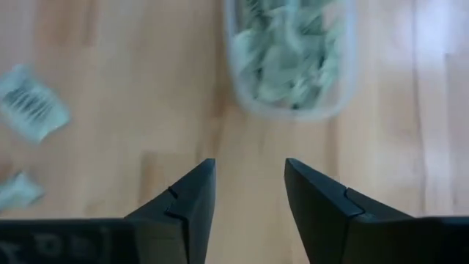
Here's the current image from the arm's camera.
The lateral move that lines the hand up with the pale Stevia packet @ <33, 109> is 0.156 m to the left.
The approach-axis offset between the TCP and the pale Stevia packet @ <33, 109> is 0.070 m.
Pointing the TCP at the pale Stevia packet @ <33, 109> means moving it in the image up.
